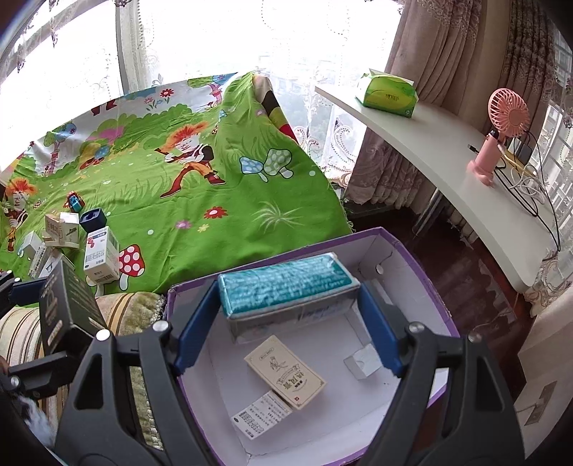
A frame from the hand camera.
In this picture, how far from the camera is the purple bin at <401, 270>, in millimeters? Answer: About 289 mm.
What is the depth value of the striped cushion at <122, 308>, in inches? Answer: About 6.5 in.
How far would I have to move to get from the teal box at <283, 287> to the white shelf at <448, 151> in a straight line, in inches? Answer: About 17.1 in.
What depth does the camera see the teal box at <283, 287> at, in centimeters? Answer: About 10.3 cm.
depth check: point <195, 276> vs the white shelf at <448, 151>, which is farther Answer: The white shelf at <448, 151>.
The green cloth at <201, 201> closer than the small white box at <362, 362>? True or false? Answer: False.
